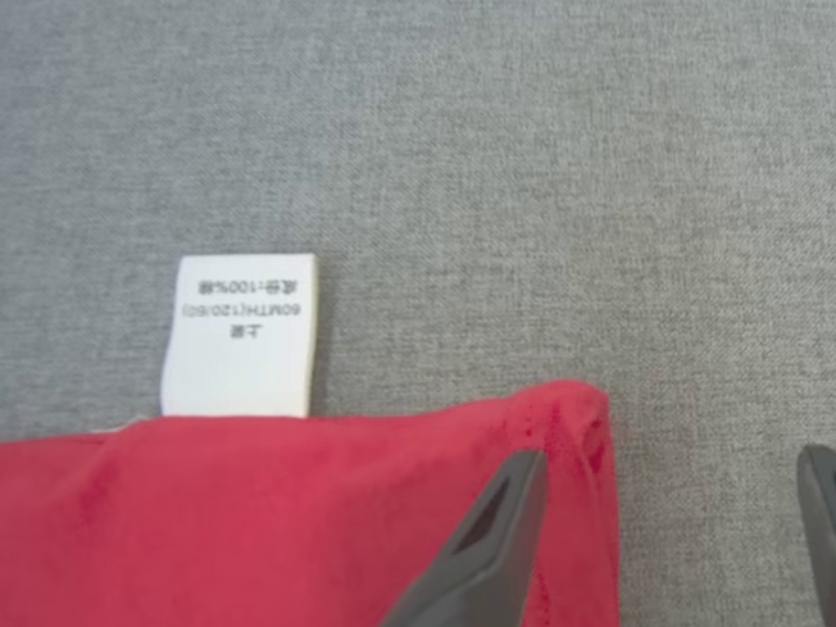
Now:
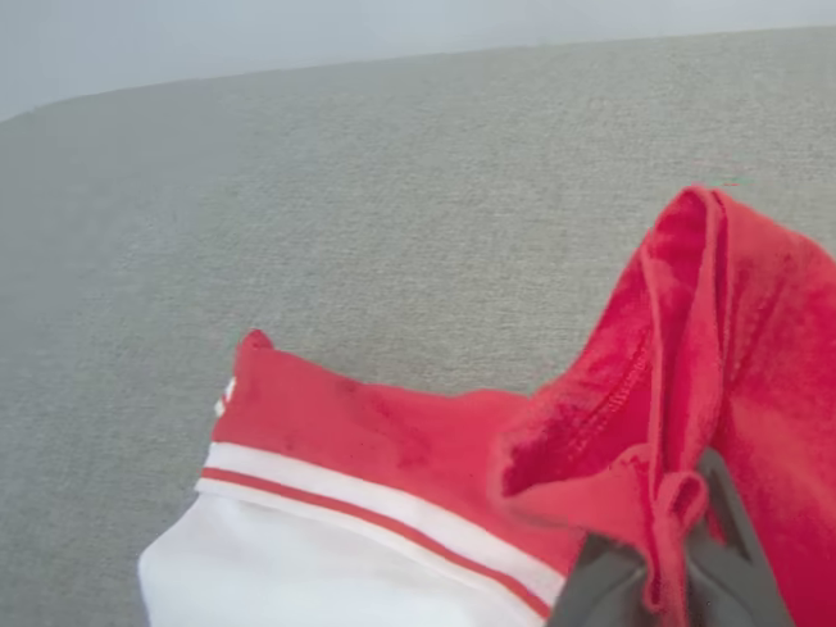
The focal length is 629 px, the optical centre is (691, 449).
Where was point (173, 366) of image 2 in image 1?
out of view
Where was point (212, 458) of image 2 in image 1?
out of view
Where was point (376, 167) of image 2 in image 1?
out of view
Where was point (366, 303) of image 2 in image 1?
out of view
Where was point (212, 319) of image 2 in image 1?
out of view
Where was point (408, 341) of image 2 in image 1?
out of view
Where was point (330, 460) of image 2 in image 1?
out of view
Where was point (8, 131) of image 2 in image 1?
out of view
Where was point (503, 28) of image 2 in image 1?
out of view
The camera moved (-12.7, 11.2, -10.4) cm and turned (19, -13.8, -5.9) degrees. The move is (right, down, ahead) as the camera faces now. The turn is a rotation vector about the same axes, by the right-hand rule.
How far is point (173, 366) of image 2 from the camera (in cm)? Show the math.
In image 1: out of view, so can't triangulate
Estimated depth ≈ 24.5 cm
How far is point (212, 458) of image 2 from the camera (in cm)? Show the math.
In image 1: out of view, so can't triangulate
Estimated depth ≈ 20.5 cm
